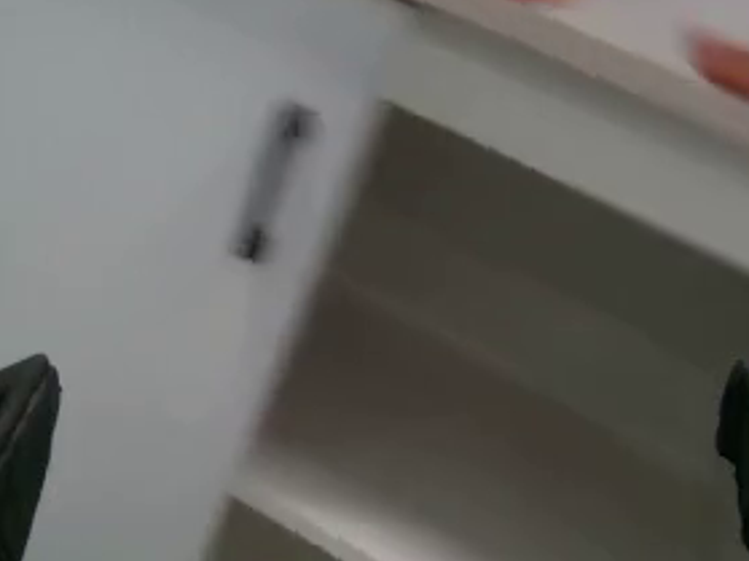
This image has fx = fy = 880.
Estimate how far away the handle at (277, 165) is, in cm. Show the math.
True size ≈ 10.0 cm
Edges: (242, 255), (301, 105)
Size in the image = √((301 − 242)² + (255 − 105)²) = 161 px
Depth = focal length × true size ÷ size in the image = 880 × 10.0 ÷ 161 = 54.7 cm
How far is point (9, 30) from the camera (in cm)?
60.2
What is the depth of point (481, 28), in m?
0.473
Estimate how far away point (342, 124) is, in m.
0.524
